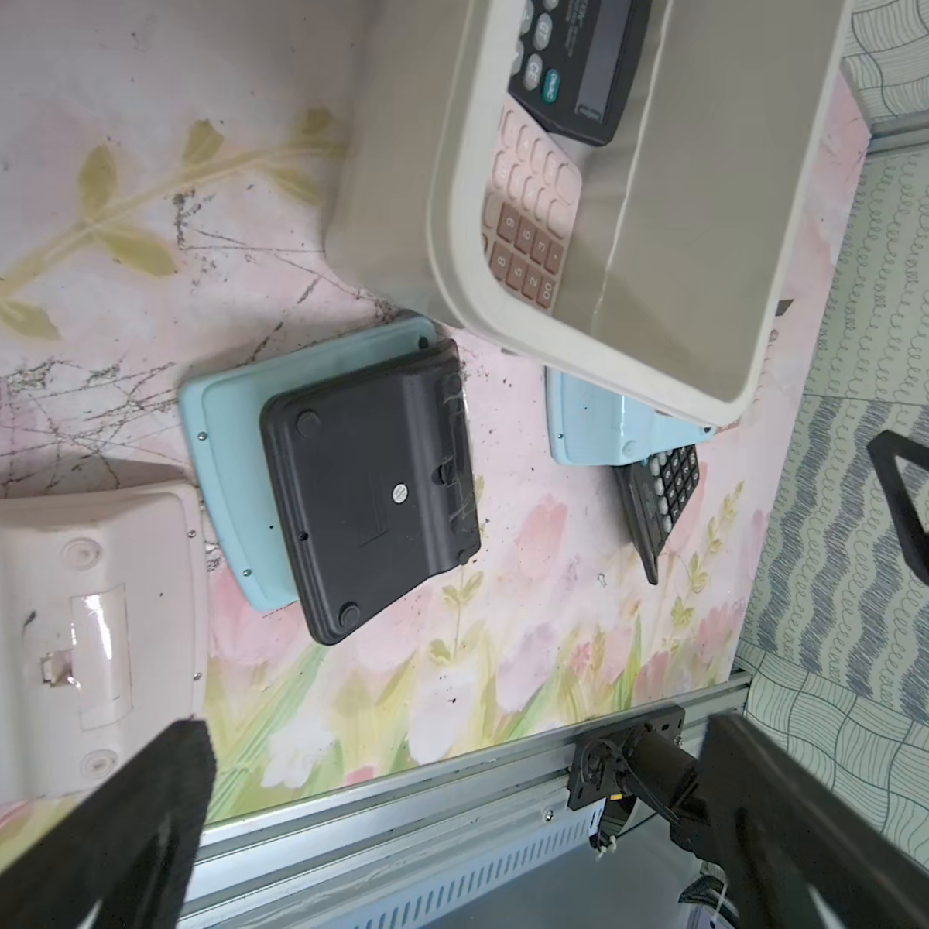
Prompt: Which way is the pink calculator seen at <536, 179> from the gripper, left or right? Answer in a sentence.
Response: From the hand's current position, the pink calculator seen at <536, 179> is to the right.

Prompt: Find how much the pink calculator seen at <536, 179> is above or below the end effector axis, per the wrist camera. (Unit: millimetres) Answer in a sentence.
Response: The up/down offset of the pink calculator seen at <536, 179> from the tool axis, in the tool frame, is 84 millimetres up.

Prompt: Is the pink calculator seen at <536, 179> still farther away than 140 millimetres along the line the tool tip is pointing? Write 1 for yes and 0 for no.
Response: 1

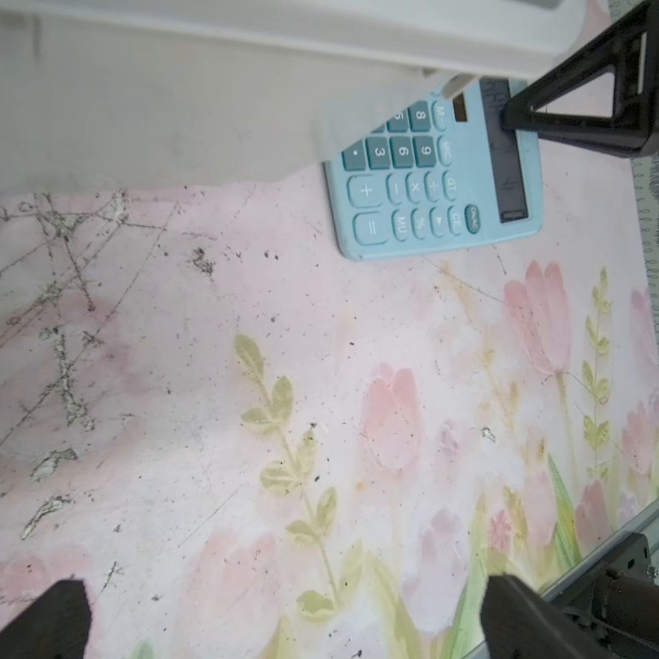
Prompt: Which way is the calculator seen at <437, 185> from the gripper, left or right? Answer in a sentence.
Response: From the hand's current position, the calculator seen at <437, 185> is to the right.

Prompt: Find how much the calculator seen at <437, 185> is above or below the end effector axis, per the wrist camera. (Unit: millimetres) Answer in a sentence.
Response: The up/down offset of the calculator seen at <437, 185> from the tool axis, in the tool frame, is 62 millimetres up.

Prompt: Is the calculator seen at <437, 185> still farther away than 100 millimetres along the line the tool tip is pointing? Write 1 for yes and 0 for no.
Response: 1

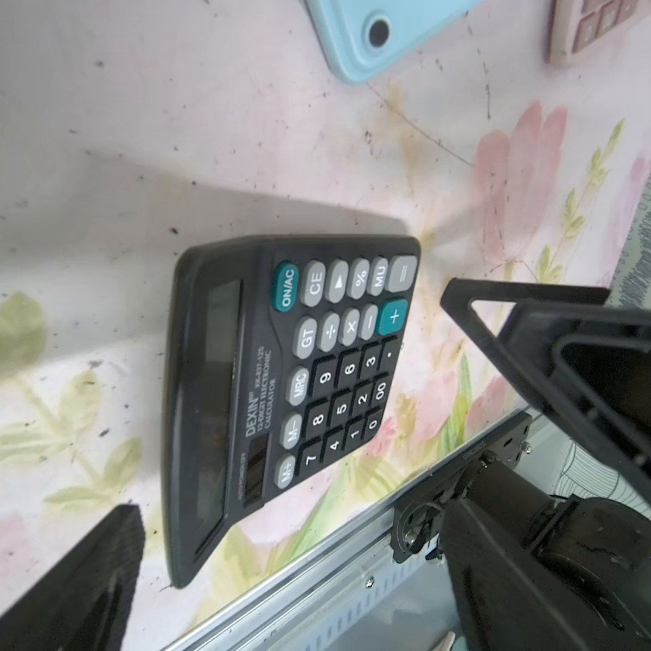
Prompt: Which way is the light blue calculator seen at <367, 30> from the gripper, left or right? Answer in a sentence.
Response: From the hand's current position, the light blue calculator seen at <367, 30> is to the right.

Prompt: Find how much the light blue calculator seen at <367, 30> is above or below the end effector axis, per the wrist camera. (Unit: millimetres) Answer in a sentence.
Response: The up/down offset of the light blue calculator seen at <367, 30> from the tool axis, in the tool frame, is 115 millimetres up.

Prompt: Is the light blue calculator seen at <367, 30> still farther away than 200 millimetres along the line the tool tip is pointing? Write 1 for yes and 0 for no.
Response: 0

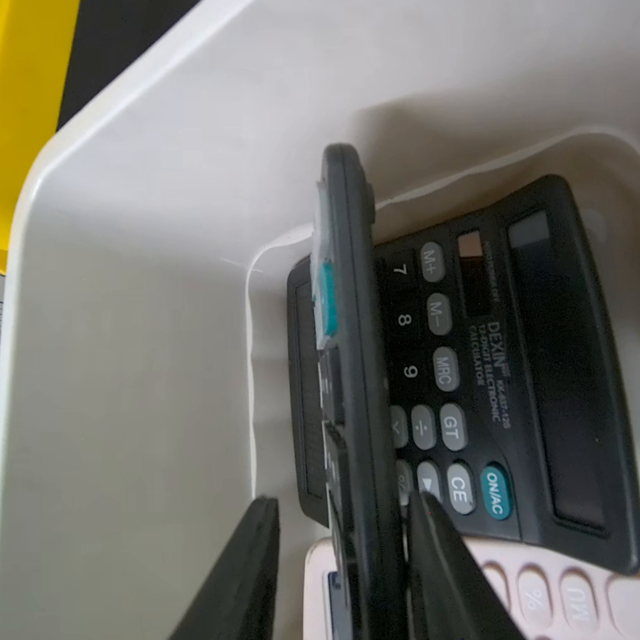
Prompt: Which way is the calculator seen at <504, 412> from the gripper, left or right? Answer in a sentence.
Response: From the hand's current position, the calculator seen at <504, 412> is to the right.

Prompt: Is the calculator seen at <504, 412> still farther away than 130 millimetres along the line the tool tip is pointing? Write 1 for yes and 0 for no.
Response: 0

